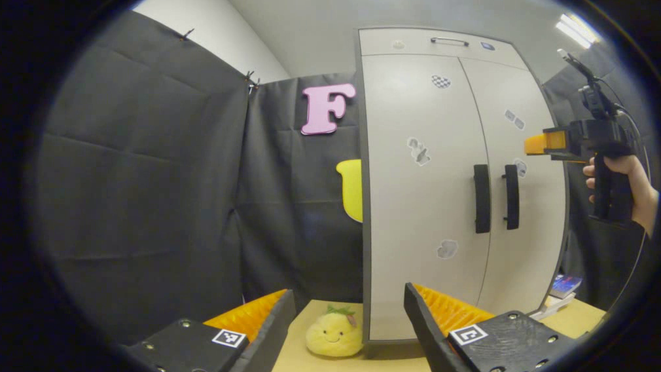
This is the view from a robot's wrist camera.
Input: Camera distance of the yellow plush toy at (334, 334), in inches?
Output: Approx. 18.3 inches
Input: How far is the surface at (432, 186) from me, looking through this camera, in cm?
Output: Approx. 38.7 centimetres
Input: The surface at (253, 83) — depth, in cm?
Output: Approx. 115.7 centimetres
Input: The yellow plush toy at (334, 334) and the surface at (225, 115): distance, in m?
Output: Approx. 1.158 metres
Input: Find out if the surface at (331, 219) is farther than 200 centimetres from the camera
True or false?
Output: False
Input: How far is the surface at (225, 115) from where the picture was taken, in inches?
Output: Approx. 36.7 inches
